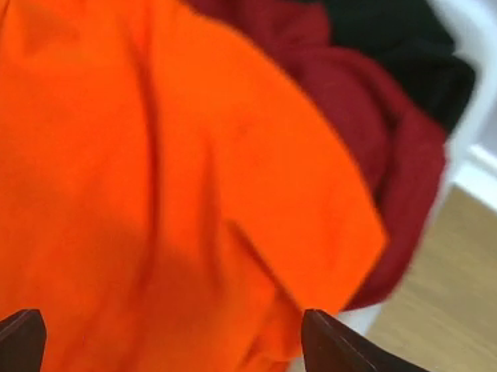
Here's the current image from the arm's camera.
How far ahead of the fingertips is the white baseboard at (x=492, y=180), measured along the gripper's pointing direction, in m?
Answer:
0.206 m.
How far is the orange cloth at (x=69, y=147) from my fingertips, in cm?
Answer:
10.3 cm.
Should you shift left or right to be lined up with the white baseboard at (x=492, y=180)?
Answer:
Right.
